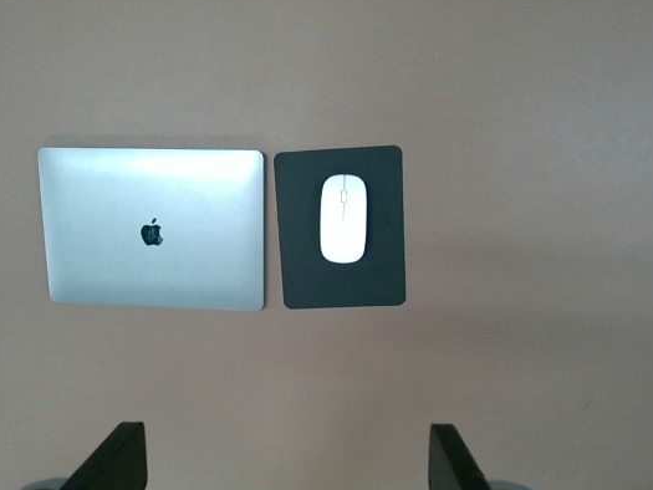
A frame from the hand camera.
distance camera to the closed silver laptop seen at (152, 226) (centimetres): 64
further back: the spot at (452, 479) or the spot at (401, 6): spot at (401, 6)
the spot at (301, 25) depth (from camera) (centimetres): 60
